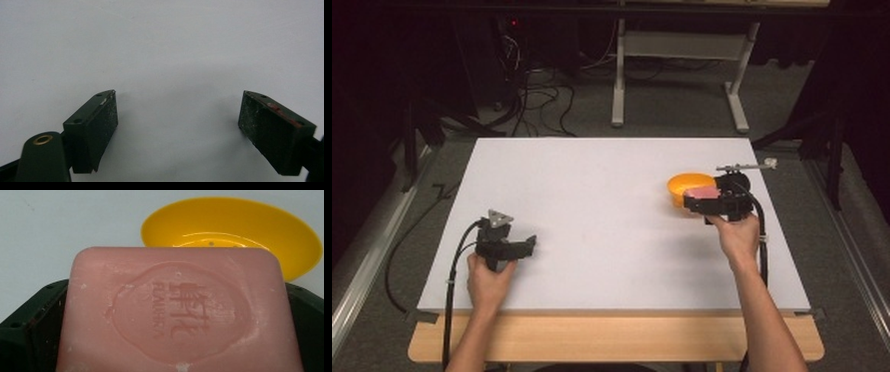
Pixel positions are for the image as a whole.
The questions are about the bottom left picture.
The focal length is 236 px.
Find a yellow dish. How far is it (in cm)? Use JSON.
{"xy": [268, 230], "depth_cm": 18.0}
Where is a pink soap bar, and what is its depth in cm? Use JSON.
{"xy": [179, 327], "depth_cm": 7.2}
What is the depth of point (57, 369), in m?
0.071
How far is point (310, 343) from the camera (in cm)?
7.3
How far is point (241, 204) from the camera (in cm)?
18.2
